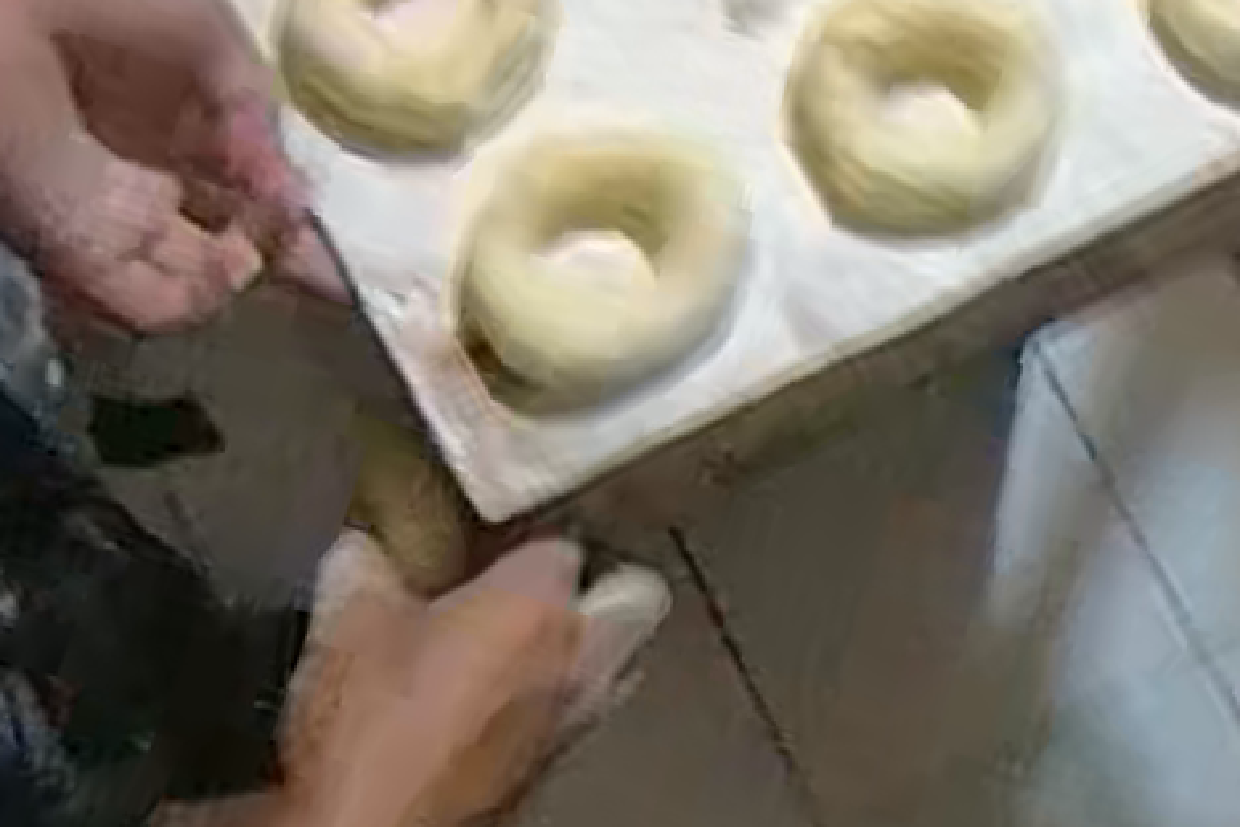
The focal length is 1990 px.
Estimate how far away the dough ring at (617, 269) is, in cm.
51.4
